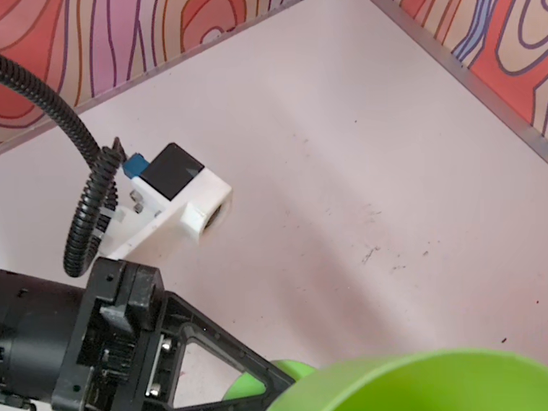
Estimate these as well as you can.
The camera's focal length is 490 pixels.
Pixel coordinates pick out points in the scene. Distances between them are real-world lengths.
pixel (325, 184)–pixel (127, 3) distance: 30cm
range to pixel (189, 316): 23cm
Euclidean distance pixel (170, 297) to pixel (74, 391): 6cm
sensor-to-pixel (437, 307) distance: 43cm
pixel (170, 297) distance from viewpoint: 23cm
